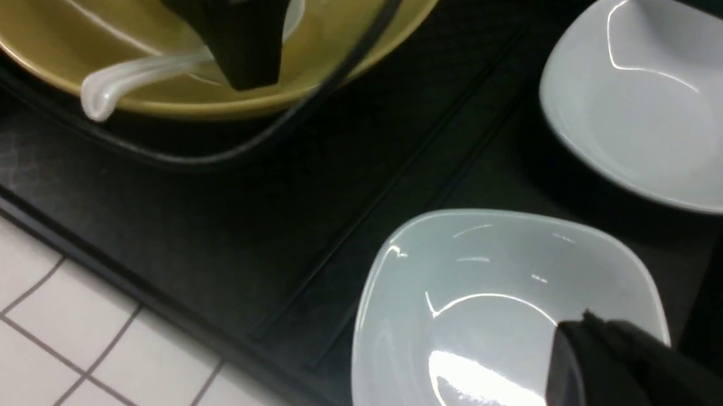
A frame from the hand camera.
Question: Guess how far the spot at pixel (28, 251) is from the lens. Measure in centimeters. Round it.
Answer: Approximately 30 cm.

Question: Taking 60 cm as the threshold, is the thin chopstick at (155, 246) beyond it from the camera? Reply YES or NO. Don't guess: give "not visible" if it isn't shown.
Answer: not visible

Question: At which pixel can you see a black tray, and how far away, in centimeters? Don't guess: give "not visible" if it isn't shown.
Answer: (214, 215), 31 cm

Question: how far away is the spot at pixel (722, 141) from the camera in this shot
Measure in centimeters. Round it.
Answer: Approximately 31 cm.

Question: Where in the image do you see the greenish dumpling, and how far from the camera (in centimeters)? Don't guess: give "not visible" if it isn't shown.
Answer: not visible

